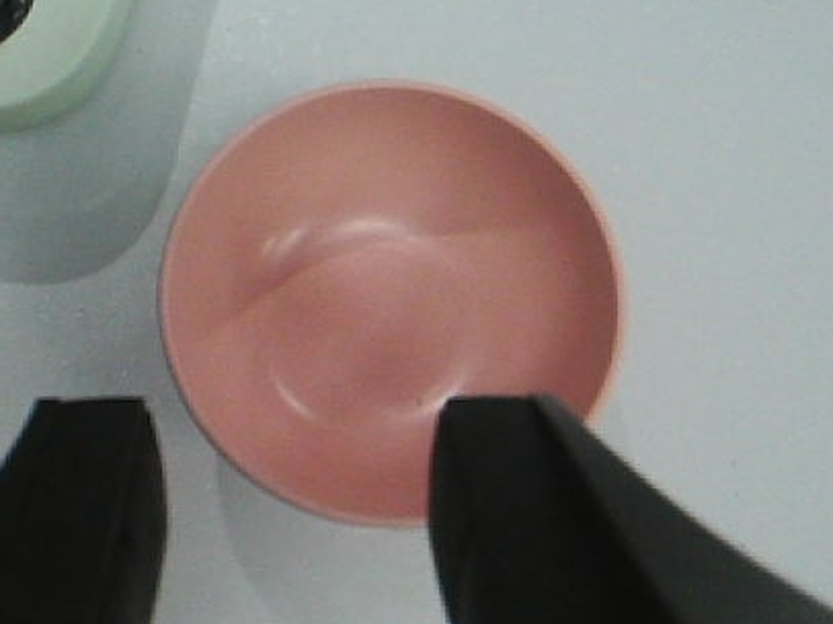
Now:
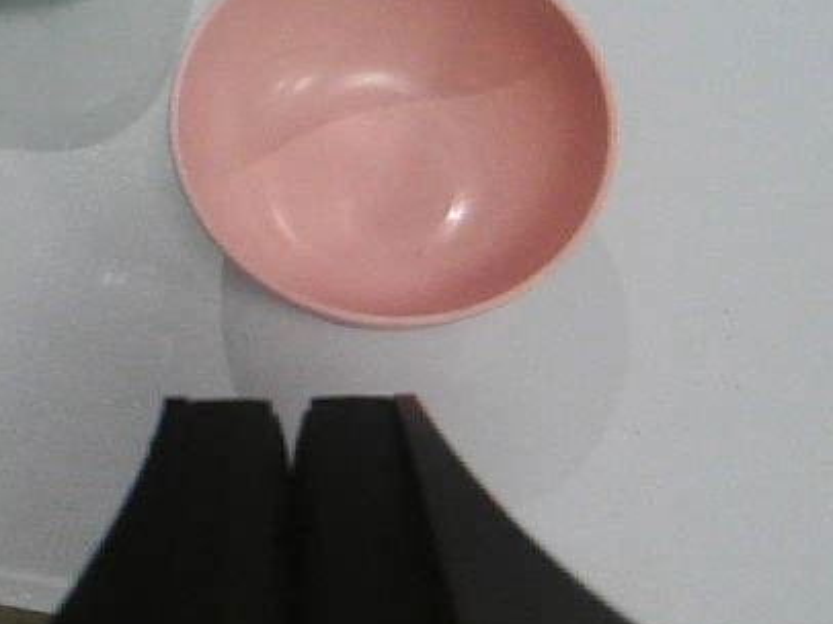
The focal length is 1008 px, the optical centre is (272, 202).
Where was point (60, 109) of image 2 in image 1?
[48, 242]
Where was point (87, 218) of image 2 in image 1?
[75, 362]
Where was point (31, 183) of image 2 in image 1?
[19, 324]
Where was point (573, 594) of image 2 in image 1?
on the gripper
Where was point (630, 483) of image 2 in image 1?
out of view
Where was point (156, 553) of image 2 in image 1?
on the gripper
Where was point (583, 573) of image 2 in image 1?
out of view
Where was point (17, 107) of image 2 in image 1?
[3, 239]
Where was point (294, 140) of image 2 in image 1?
[287, 290]
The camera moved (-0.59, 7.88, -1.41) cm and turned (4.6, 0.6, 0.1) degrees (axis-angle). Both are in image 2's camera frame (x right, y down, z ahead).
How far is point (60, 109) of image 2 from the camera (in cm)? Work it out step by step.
In image 1: (48, 242)
Lens distortion: small
With the camera's turn undone = (48, 242) rotated by (-4.6, -0.6, -0.1) degrees = (36, 324)
Parallax in y = 324 − 109 = 215 px
Pixels from centre = 324 − 202 = 122 px
Depth = (focal length × move down − pixels from centre × move ahead) / parallax = (1008 × 7.88 − 122 × (-1.41)) / 215 = (7943.04 − (-172.02)) / 215 = 8115.06 / 215 = 37.7 cm
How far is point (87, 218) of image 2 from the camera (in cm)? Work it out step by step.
In image 1: (75, 362)
Lens distortion: small
With the camera's turn undone = (75, 362) rotated by (-4.6, -0.6, -0.1) degrees = (61, 447)
Parallax in y = 447 − 218 = 229 px
Pixels from centre = 447 − 202 = 245 px
Depth = (focal length × move down − pixels from centre × move ahead) / parallax = (1008 × 7.88 − 245 × (-1.41)) / 229 = (7943.04 − (-345.45)) / 229 = 8288.49 / 229 = 36.2 cm
